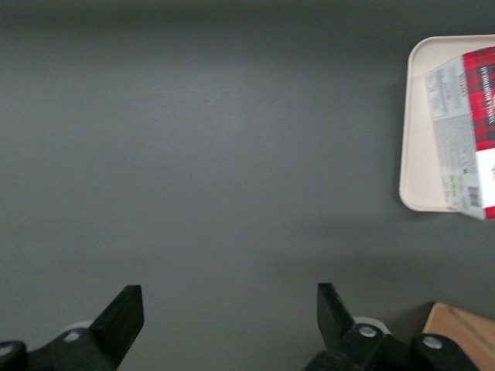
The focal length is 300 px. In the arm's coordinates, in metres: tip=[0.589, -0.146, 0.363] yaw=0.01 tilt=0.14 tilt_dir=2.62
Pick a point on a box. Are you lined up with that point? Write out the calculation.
Box: at (468, 124)
Going straight down, the gripper lands at: (266, 199)
Error right in the picture: about 0.268 m
Error up in the picture: about 0.111 m
Picture right, in the arm's axes = (cos(yaw), sin(yaw)) = (cos(0.01), sin(0.01)) = (1.000, 0.010)
Picture up, in the arm's axes = (-sin(yaw), cos(yaw)) = (-0.010, 1.000)
Move = error right * picture right + error up * picture up = 0.268 * (1.000, 0.010) + 0.111 * (-0.010, 1.000) = (0.267, 0.114) m
Goal = tip + move = (0.589, -0.146) + (0.267, 0.114) = (0.856, -0.032) m
Length of the move = sqrt(0.267^2 + 0.114^2) = 0.290 m
Lined up (within 0.02 m)? 0.290 >= 0.02, so no
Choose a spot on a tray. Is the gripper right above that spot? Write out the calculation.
Tray: at (418, 154)
Going straight down, the gripper lands at: (266, 199)
Error right in the picture: about 0.244 m
Error up in the picture: about 0.073 m
Picture right, in the arm's axes = (cos(yaw), sin(yaw)) = (cos(0.01), sin(0.01)) = (1.000, 0.010)
Picture up, in the arm's axes = (-sin(yaw), cos(yaw)) = (-0.010, 1.000)
Move = error right * picture right + error up * picture up = 0.244 * (1.000, 0.010) + 0.073 * (-0.010, 1.000) = (0.243, 0.075) m
Goal = tip + move = (0.589, -0.146) + (0.243, 0.075) = (0.832, -0.071) m
Length of the move = sqrt(0.243^2 + 0.075^2) = 0.254 m
Lined up (within 0.02 m)? 0.254 >= 0.02, so no
